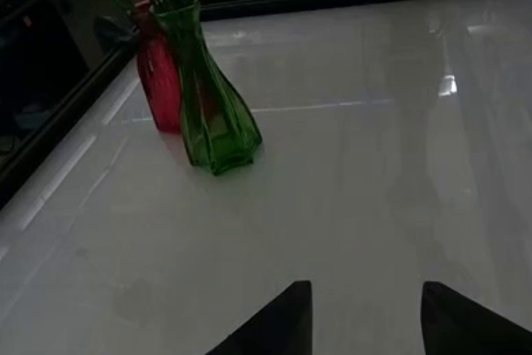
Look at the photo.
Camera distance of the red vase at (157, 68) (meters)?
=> ~0.375 m.
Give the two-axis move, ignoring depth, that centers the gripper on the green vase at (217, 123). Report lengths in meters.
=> 0.100 m to the left, 0.015 m up.
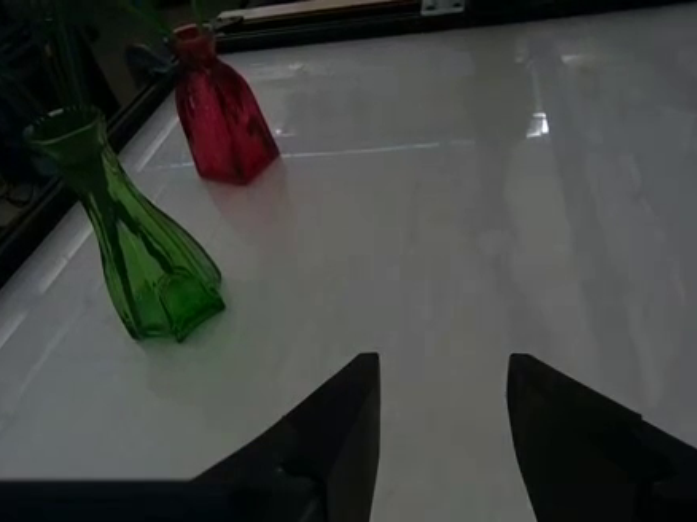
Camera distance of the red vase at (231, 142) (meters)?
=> ~0.394 m.
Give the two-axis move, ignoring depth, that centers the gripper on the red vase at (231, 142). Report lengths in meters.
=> 0.143 m to the left, 0.028 m up.
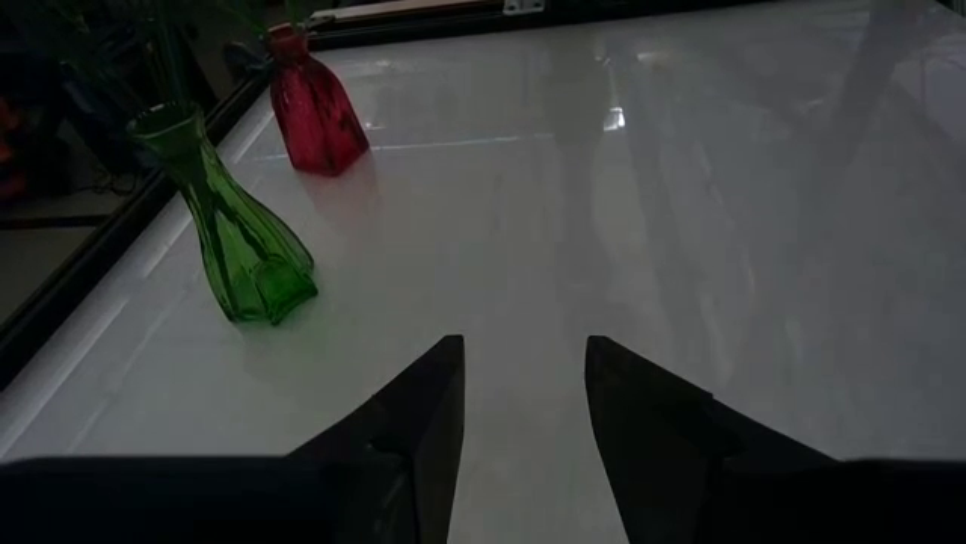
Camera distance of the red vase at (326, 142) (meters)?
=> ~0.398 m.
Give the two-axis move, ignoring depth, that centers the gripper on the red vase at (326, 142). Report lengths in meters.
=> 0.142 m to the left, 0.022 m up.
